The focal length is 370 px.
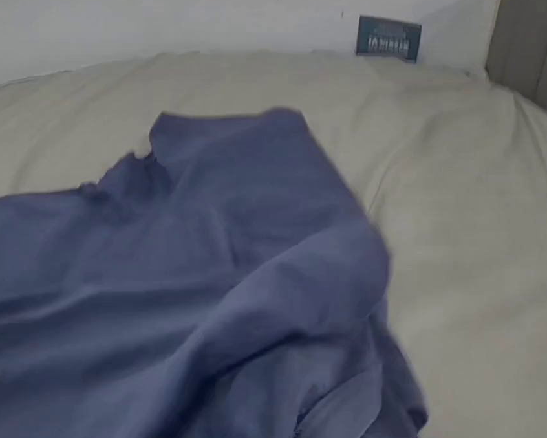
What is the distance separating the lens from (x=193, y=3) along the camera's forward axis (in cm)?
98.8

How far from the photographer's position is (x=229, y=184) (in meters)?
0.288

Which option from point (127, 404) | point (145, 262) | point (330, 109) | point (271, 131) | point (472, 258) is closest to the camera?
point (127, 404)

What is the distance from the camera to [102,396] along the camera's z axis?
15.5cm

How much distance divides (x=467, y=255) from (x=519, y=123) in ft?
1.265

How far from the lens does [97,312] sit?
19.3 cm

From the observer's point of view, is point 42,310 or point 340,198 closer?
point 42,310

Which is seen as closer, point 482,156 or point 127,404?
point 127,404

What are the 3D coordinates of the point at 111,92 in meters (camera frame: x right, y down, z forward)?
(-0.284, -0.240, 0.611)

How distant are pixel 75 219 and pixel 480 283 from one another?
11.89 inches

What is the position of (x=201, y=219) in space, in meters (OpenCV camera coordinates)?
(-0.050, -0.001, 0.257)

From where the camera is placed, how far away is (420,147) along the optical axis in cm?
38.5

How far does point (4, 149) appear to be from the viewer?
0.452 m

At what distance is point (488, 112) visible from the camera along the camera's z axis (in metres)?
0.518

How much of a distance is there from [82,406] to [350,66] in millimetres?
788

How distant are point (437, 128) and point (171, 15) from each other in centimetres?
91.2

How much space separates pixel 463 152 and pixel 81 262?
1.281 feet

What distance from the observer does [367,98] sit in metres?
0.522

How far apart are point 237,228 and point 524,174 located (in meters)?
0.330

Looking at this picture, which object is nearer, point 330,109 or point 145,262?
point 145,262

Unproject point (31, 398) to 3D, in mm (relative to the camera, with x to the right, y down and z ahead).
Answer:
(-132, 85, 152)

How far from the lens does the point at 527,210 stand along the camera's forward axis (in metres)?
0.301

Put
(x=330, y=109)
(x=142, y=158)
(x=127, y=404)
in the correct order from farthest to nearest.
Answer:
(x=330, y=109)
(x=142, y=158)
(x=127, y=404)
